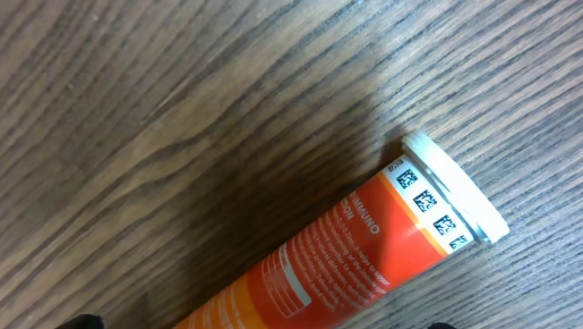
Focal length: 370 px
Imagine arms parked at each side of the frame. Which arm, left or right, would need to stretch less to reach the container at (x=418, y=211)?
right
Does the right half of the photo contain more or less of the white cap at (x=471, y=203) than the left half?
more
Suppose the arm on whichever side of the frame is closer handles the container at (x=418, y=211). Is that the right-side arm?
yes
